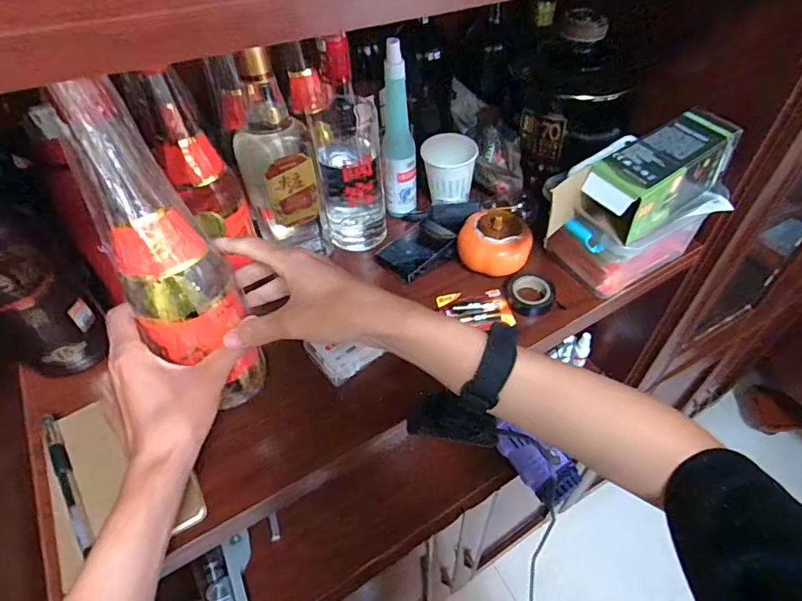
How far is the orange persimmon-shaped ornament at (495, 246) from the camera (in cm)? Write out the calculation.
Opposite edges: (456, 242), (533, 242)
True span ≈ 9.6 cm
Span in the image = 533 − 456 = 77 px
Focal length ≈ 480 px
Distance = focal length × true span ÷ span in the image = 480 × 9.6 ÷ 77 = 59.8 cm
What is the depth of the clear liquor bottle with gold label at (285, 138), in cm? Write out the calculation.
Opposite edges: (256, 46), (286, 244)
True span ≈ 21.4 cm
Span in the image = √((286 − 256)² + (244 − 46)²) = 200 px
Distance = focal length × true span ÷ span in the image = 480 × 21.4 ÷ 200 = 51.4 cm
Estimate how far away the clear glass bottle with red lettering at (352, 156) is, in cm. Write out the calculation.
Opposite edges: (331, 35), (362, 252)
True span ≈ 26.3 cm
Span in the image = √((362 − 331)² + (252 − 35)²) = 219 px
Distance = focal length × true span ÷ span in the image = 480 × 26.3 ÷ 219 = 57.6 cm
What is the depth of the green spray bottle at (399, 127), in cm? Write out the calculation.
Opposite edges: (396, 38), (400, 217)
True span ≈ 22.4 cm
Span in the image = √((400 − 396)² + (217 − 38)²) = 179 px
Distance = focal length × true span ÷ span in the image = 480 × 22.4 ÷ 179 = 60.1 cm
